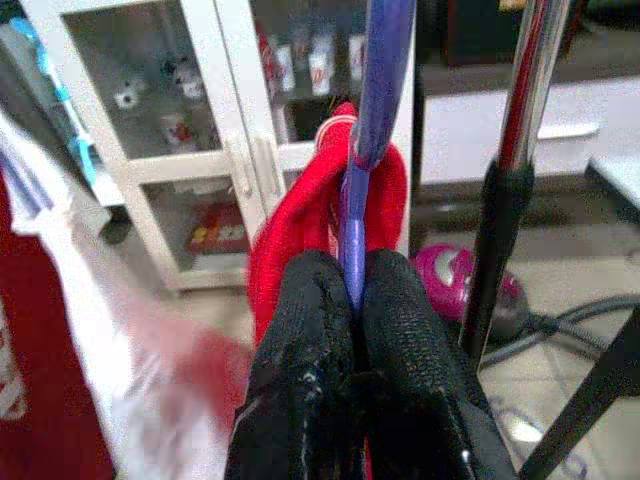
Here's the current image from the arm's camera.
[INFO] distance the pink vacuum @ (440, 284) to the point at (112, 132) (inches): 31.1
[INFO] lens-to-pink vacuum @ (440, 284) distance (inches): 36.3
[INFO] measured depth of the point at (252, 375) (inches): 2.4
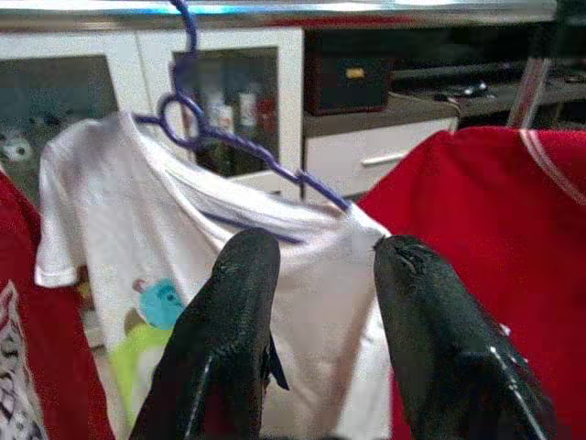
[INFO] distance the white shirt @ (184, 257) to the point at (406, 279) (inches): 11.0
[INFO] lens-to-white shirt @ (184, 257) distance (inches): 12.9
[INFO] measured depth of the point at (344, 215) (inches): 10.4
